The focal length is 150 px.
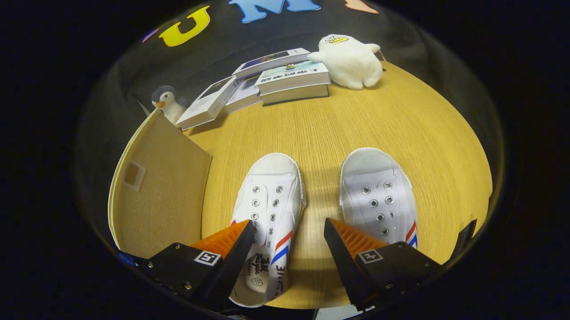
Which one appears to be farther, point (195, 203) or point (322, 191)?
point (195, 203)

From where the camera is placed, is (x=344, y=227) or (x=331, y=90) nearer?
(x=344, y=227)

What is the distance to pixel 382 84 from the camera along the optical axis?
28.0cm

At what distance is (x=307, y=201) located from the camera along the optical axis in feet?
0.644

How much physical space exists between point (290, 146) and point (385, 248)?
22.3 centimetres

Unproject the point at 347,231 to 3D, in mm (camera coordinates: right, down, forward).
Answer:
(50, 66, 109)

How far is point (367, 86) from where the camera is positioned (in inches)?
10.66

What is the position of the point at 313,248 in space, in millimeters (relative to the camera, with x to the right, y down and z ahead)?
(31, 125, 161)

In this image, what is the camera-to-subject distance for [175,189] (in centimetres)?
18.5

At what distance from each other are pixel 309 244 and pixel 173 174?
245 millimetres

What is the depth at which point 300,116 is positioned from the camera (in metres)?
0.285

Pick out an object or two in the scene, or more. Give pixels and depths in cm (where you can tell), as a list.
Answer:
- small plush penguin (167, 103)
- white plush duck (349, 60)
- beige fabric storage box (160, 191)
- wooden table (392, 120): 21.8 cm

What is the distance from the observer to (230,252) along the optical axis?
8.1 centimetres

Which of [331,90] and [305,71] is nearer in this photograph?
[305,71]

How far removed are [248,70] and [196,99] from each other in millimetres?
254

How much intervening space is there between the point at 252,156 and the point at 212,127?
21.9cm

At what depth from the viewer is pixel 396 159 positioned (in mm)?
183

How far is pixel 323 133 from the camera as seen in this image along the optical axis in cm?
24.7
